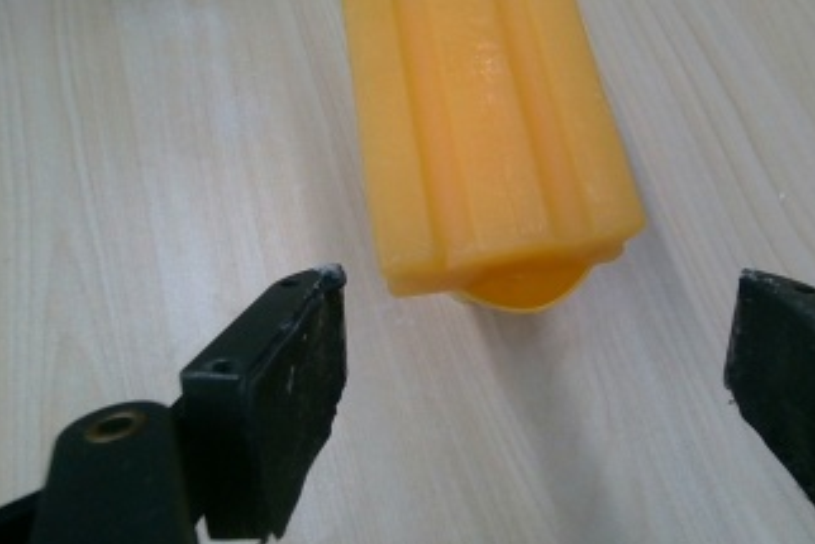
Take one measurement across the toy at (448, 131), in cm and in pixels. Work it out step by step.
Real span ≈ 7.1 cm
Endpoints: (359, 143), (610, 111)
Span in pixels = √((610 - 359)² + (143 - 111)²) = 253 px
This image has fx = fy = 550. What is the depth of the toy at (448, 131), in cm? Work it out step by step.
Distance from the camera = focal length · real span / span in pixels = 550 · 7.1 / 253 = 15.4 cm
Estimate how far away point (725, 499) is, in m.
0.202
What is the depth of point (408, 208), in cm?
14.4
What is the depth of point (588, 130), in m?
0.154
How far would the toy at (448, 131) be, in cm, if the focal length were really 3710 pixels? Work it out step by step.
Distance from the camera = focal length · real span / span in pixels = 3710 · 7.1 / 253 = 104.1 cm
